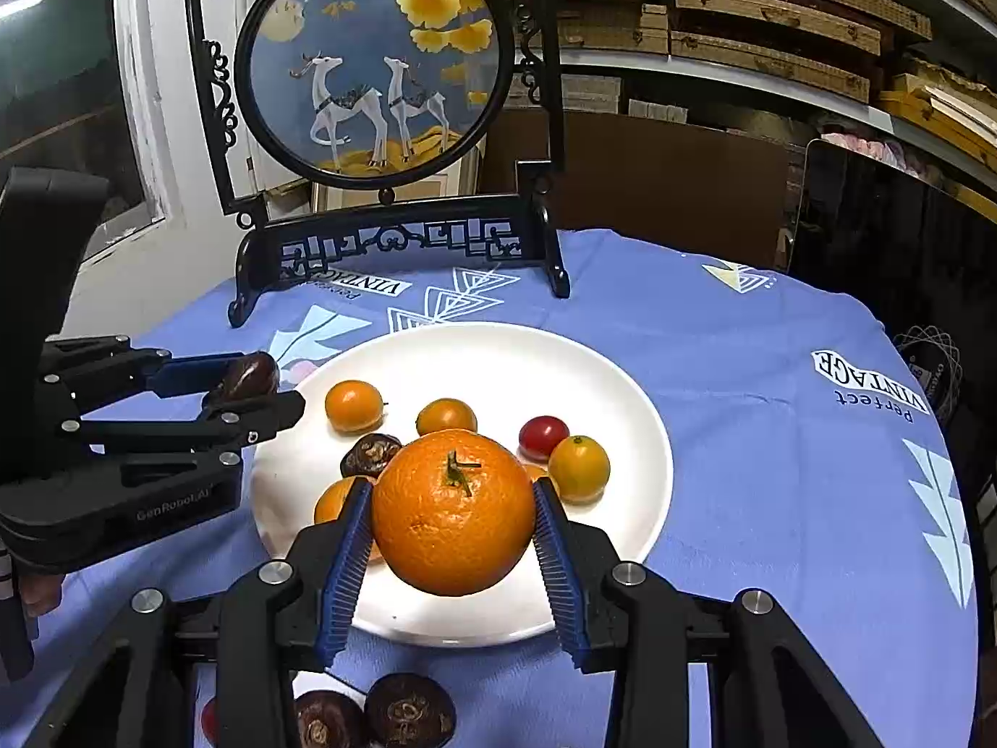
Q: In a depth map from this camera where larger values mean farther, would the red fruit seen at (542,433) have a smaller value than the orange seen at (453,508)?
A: no
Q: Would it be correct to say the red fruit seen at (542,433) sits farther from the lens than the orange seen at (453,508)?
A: yes
